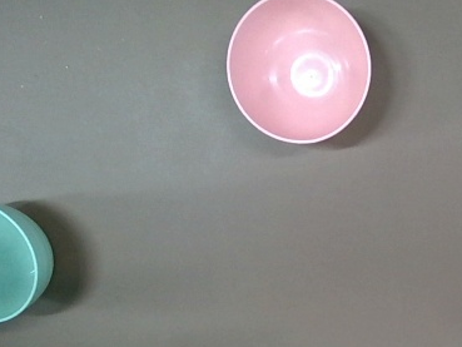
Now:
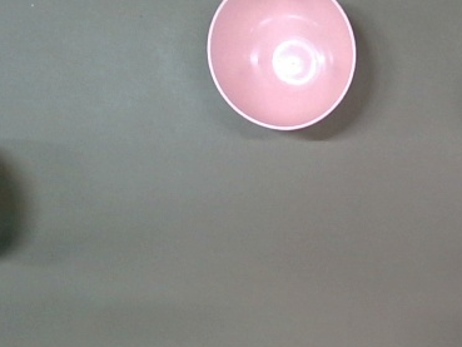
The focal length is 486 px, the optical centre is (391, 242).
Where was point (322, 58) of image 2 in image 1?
[338, 66]
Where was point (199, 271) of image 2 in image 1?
[252, 292]
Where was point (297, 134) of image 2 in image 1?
[325, 145]
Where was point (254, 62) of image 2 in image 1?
[274, 81]
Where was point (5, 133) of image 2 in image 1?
[60, 189]
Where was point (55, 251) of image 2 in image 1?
[119, 292]
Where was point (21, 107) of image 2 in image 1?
[70, 162]
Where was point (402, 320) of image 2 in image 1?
[456, 312]
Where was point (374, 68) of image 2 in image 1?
[391, 66]
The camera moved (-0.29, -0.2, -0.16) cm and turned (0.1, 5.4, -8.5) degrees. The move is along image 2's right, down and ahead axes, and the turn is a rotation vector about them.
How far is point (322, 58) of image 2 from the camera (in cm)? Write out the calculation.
In image 1: (338, 66)
Lens distortion: small
Corrected for the turn = (338, 66) rotated by (-0.1, -5.4, 8.5) degrees = (318, 55)
Parallax in x = 318 − 322 = -4 px, too small to triangulate
Estimated depth ≈ 47.7 cm
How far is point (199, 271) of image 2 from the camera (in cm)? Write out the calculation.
In image 1: (252, 292)
Lens distortion: small
Corrected for the turn = (252, 292) rotated by (-0.1, -5.4, 8.5) degrees = (195, 269)
Parallax in x = 195 − 199 = -4 px, too small to triangulate
Estimated depth ≈ 53.2 cm
